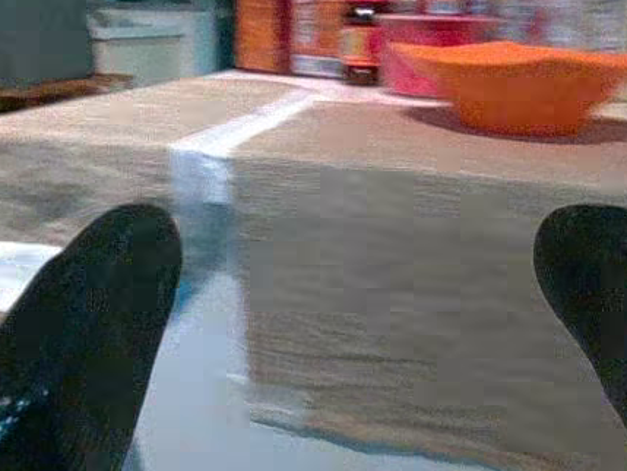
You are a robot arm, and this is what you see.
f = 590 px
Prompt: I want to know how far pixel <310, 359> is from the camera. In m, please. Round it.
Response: I'd say 0.38 metres.

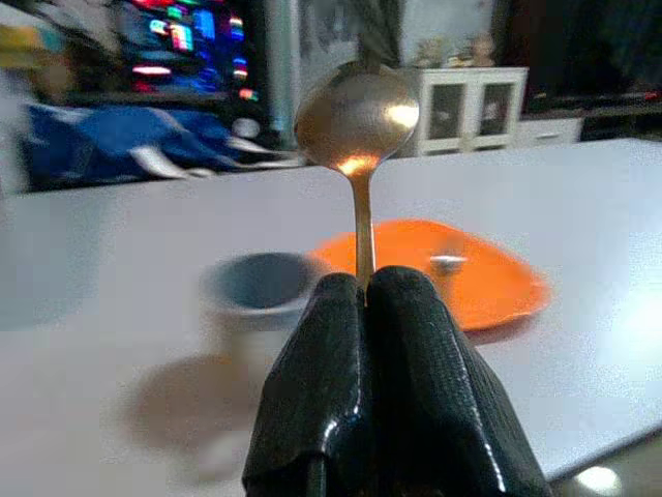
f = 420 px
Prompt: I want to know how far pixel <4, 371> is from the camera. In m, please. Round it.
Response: I'd say 0.29 metres.

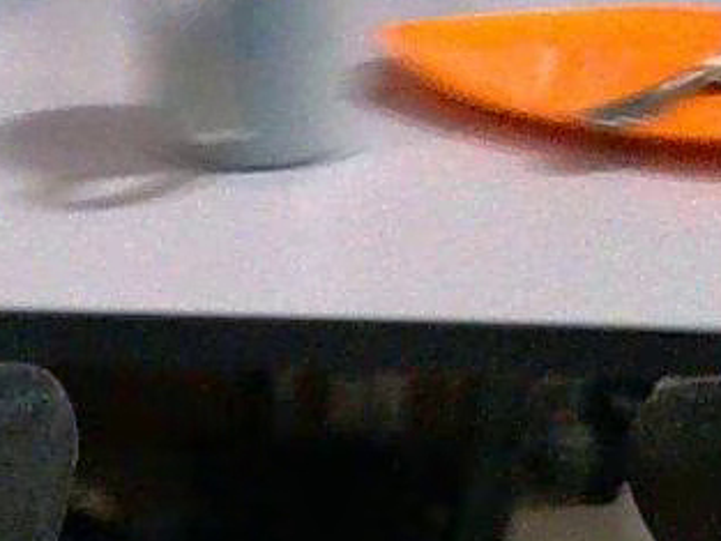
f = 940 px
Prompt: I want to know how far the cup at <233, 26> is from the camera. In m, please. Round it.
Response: I'd say 0.30 metres.

